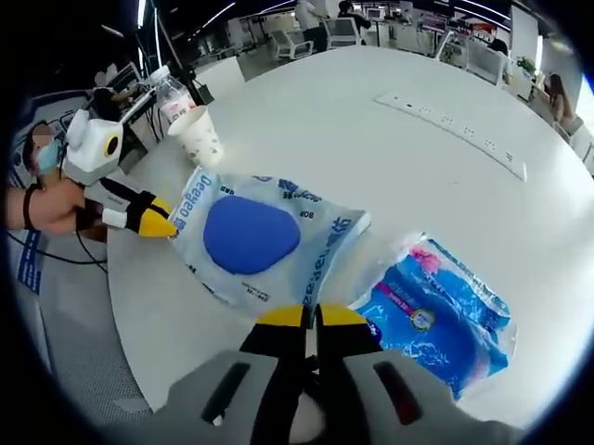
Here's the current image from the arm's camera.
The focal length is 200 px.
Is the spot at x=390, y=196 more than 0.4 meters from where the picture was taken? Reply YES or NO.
NO.
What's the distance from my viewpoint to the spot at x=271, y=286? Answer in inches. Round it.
6 inches.
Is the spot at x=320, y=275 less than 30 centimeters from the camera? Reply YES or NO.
YES.
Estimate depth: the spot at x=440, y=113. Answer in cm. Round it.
24 centimeters.
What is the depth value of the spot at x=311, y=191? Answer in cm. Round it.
20 centimeters.
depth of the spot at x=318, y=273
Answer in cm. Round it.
14 centimeters.
